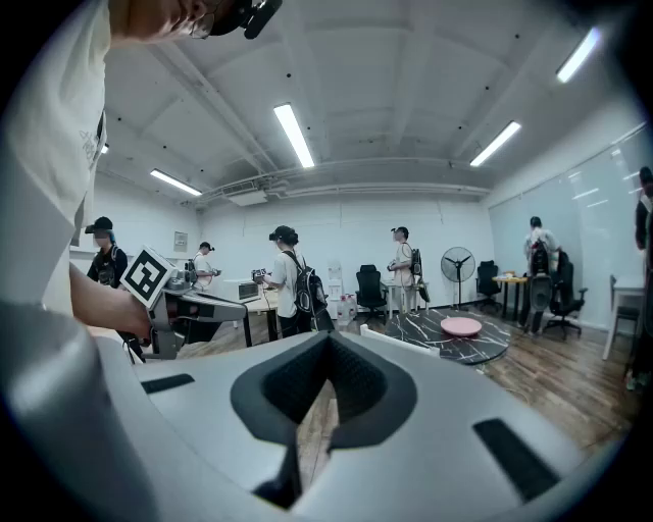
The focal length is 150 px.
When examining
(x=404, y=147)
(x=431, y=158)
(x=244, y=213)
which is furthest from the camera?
(x=244, y=213)

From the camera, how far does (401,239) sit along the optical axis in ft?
7.821

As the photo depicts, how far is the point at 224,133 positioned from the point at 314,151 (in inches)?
71.27

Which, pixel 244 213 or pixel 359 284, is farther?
pixel 244 213

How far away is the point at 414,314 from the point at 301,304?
941mm

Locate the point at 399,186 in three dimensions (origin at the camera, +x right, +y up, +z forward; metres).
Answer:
(1.420, 1.472, 2.816)

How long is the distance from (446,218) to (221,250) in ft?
19.303

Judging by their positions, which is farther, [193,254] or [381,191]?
[193,254]

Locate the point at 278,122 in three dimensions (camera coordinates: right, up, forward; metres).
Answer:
(-0.867, 2.312, 2.065)

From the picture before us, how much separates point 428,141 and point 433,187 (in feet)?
3.521

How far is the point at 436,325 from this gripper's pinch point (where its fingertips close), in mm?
1078

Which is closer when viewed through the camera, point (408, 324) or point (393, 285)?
point (408, 324)

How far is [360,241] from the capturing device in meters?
3.359

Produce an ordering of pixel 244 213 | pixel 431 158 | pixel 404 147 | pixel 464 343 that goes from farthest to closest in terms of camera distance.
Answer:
1. pixel 244 213
2. pixel 404 147
3. pixel 431 158
4. pixel 464 343

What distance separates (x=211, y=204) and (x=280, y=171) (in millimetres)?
3131

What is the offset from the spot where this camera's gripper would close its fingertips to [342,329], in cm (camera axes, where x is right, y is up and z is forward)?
(23.9, -119.7, 247.4)

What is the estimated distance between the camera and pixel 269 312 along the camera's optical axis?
1.723 metres

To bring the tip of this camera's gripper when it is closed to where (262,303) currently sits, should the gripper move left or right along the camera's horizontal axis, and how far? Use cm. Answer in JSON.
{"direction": "left", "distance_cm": 75.4}

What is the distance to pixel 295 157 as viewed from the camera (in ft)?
9.868

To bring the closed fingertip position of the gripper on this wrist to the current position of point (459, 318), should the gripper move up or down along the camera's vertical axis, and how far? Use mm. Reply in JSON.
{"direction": "down", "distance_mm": 339}

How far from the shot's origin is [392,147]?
2883 mm

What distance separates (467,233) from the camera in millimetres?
2971

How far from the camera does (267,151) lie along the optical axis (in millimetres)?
2705

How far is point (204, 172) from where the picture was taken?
9.289 feet

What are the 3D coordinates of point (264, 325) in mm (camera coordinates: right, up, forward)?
(-1219, -1272, 2689)

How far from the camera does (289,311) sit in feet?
4.291

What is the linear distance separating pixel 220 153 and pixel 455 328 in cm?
424.2
